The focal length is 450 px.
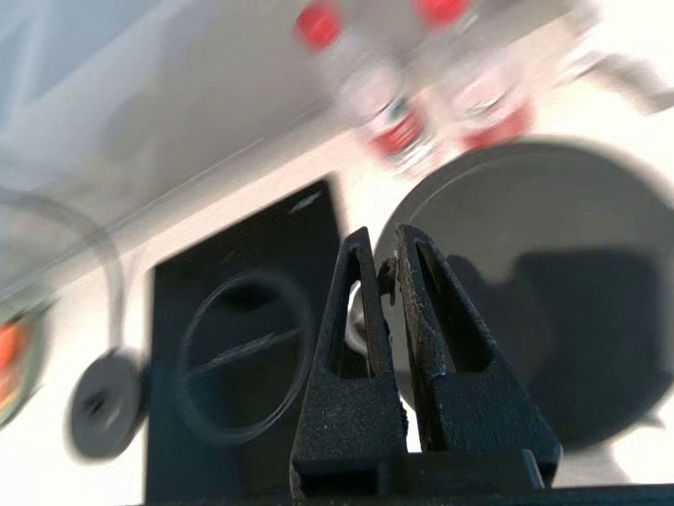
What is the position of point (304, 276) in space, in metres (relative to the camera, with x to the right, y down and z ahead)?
(-0.035, 0.026, 0.505)

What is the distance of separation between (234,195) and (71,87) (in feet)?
0.712

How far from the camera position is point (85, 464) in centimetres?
58.7

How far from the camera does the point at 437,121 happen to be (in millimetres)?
480

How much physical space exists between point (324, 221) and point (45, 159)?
1.130ft

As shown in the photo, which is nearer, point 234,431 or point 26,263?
point 234,431

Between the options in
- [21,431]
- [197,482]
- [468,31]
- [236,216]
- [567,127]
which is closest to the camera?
[468,31]

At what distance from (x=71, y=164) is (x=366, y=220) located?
37.0 centimetres

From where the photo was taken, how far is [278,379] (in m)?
0.473

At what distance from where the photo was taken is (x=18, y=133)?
0.513 metres

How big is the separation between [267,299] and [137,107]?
25.5 centimetres

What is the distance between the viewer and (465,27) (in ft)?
0.951

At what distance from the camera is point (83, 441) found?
58.2 centimetres

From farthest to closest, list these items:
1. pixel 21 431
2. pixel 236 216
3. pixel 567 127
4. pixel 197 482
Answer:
pixel 21 431
pixel 236 216
pixel 197 482
pixel 567 127

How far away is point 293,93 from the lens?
0.520 meters

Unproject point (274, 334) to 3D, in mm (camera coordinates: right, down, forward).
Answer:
(-67, 90, 498)

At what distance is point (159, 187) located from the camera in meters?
0.622

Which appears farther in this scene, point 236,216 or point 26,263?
point 26,263

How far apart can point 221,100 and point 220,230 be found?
170 mm

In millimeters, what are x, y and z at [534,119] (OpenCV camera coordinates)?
(198, -133, 441)

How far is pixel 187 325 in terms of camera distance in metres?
0.575

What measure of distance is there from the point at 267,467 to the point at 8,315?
60.4 centimetres

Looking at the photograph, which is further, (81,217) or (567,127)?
(81,217)
